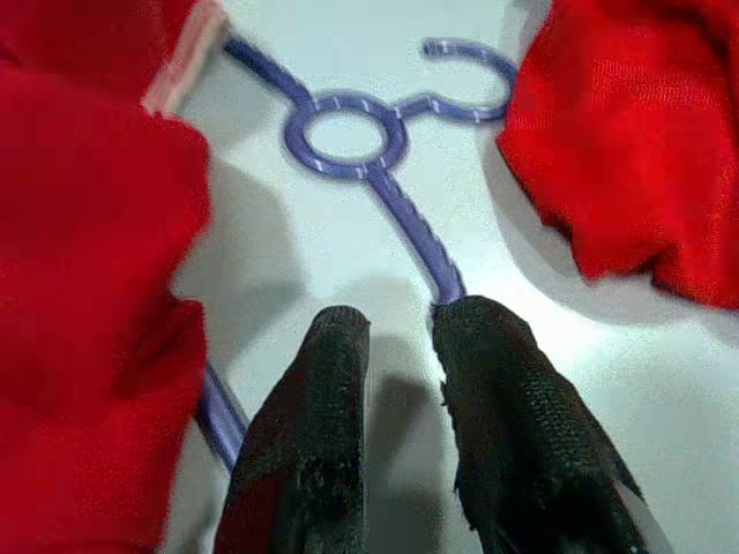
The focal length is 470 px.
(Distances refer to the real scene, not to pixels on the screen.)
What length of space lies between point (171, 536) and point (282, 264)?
76 millimetres

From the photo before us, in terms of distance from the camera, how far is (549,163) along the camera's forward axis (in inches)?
6.15

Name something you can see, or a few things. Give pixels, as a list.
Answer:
- purple wire hanger (381, 173)

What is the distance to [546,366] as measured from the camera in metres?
0.073

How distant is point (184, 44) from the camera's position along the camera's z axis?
15.9cm

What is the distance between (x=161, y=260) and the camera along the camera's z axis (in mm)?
101

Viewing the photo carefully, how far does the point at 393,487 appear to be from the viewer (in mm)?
110

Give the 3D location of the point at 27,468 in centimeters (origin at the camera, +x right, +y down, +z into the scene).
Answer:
(-6.4, 3.7, 8.6)

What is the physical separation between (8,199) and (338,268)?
0.083 meters

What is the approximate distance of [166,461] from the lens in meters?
0.098

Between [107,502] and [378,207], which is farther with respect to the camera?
[378,207]

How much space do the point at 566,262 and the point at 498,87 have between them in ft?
0.316

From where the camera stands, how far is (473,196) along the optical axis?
6.62 inches

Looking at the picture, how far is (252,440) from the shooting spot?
6.7 centimetres

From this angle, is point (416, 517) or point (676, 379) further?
point (676, 379)

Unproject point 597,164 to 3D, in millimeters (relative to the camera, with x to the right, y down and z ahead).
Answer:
(72, -34, 147)

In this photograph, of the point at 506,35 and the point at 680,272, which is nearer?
the point at 680,272

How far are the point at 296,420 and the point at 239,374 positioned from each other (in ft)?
0.194
